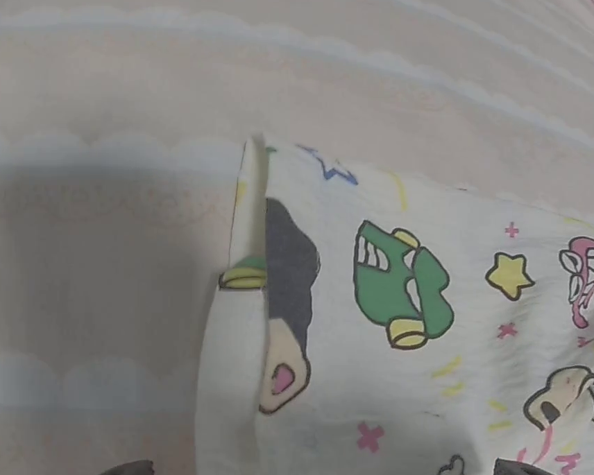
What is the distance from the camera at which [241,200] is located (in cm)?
12.4

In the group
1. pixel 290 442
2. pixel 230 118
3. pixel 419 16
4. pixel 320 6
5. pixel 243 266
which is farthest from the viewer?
pixel 419 16

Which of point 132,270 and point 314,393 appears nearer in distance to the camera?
point 314,393

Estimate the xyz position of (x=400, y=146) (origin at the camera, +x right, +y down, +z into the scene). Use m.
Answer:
(0.045, -0.041, 0.156)

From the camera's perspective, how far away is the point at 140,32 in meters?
0.143

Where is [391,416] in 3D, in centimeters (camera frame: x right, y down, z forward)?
(2.6, 4.9, 8.8)

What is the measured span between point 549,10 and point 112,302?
503 mm

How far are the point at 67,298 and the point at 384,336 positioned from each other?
9.7cm

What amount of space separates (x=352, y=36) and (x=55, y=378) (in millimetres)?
197

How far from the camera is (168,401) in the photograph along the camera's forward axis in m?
0.093

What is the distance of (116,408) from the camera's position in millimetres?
88

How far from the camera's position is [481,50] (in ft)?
0.718

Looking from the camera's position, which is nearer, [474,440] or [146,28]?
[474,440]

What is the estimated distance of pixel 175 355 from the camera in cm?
9.9

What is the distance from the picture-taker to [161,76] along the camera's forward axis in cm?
13.6

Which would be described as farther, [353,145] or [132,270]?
[353,145]

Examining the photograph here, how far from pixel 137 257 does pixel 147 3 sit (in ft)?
0.420

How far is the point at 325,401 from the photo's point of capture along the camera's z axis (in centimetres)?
8.5

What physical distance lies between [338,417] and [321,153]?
0.098 meters

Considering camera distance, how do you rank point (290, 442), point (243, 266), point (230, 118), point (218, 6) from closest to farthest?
point (290, 442), point (243, 266), point (230, 118), point (218, 6)

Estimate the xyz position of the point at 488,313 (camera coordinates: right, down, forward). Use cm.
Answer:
(7.7, 2.9, 13.0)

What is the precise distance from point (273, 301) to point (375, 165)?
0.084 meters

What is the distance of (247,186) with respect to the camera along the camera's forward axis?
12.6 cm
